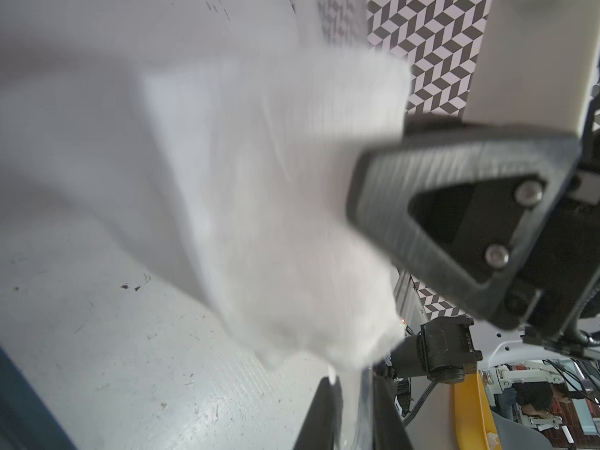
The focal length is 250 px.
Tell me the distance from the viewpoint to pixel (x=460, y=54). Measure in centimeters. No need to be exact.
48 cm
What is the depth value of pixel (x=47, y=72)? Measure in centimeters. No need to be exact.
19 cm
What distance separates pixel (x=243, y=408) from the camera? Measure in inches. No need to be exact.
8 in
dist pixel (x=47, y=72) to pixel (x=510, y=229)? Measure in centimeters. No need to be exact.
27 cm
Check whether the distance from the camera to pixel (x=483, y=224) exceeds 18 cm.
no
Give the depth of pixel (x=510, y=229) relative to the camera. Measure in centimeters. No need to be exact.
7 cm
